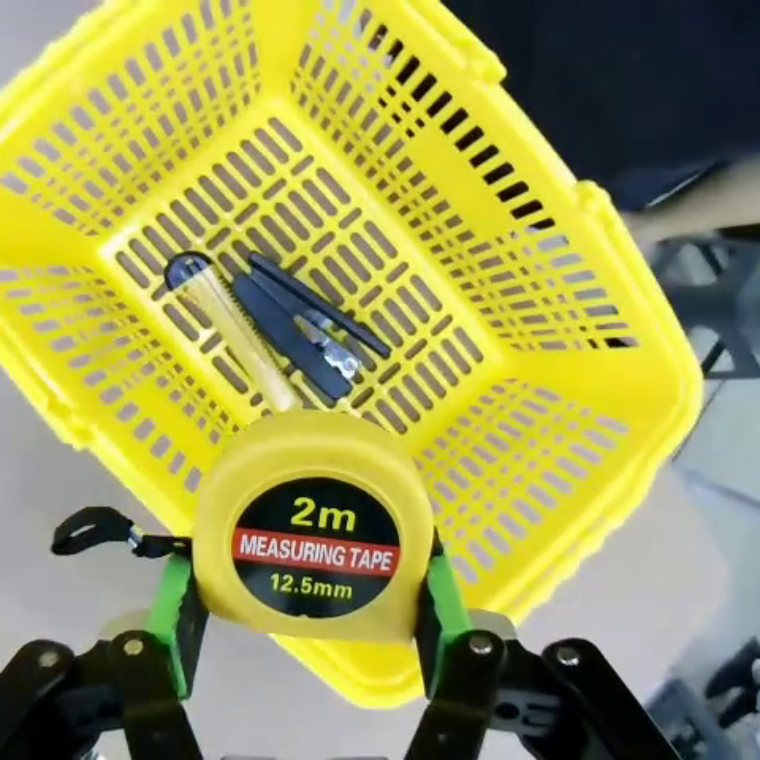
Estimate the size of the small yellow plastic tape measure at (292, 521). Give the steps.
Physical size: about 5.1 cm
Edge pixels: (198, 509), (430, 540)
Apparent size = sqrt((430 - 198)^2 + (540 - 509)^2) = 234 px
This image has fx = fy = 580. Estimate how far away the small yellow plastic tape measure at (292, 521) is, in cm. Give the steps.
Distance = focal length * physical size / apparent size = 580 * 5.1 / 234 = 12.6 cm
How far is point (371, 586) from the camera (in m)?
0.122
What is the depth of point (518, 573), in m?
0.271
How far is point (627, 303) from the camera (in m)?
0.266
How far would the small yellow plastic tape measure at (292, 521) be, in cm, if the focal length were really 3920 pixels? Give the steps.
Distance = focal length * physical size / apparent size = 3920 * 5.1 / 234 = 85.4 cm
